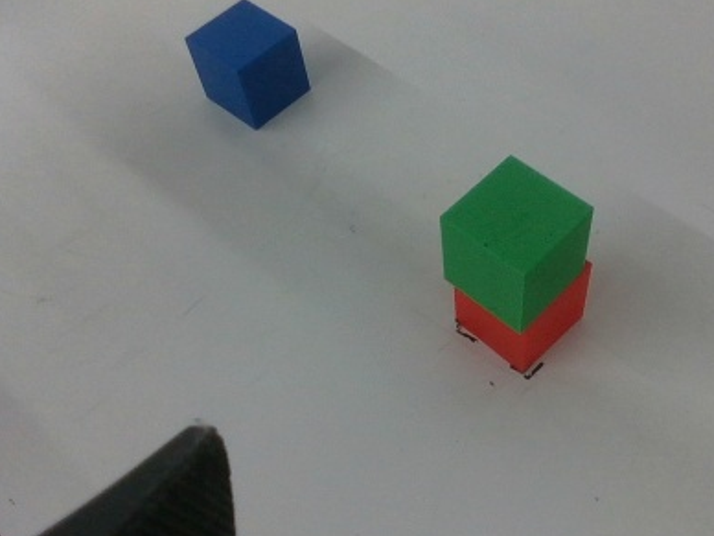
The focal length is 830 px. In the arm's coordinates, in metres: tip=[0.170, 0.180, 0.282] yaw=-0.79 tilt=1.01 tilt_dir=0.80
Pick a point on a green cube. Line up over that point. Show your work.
Green cube: pixel (516, 234)
Going straight down, the gripper lands: below the picture
Offset right in the picture ≈ 0.021 m
Offset up in the picture ≈ 0.195 m
Picture right, in the arm's axes = (cos(yaw), sin(yaw)) = (cos(-0.79), sin(-0.79)) = (0.704, -0.710)
Picture up, in the arm's axes = (-sin(yaw), cos(yaw)) = (0.710, 0.704)
Move = offset right · picture right + offset up · picture up = 0.021 · (0.704, -0.710) + 0.195 · (0.710, 0.704) = (0.153, 0.122) m
New position = tip + move = (0.170, 0.180) + (0.153, 0.122) = (0.323, 0.302) m
Distance to move = √(0.153² + 0.122²) = 0.196 m
Lined up to begin with (within 0.02 m)? 0.196 ≥ 0.02, so no
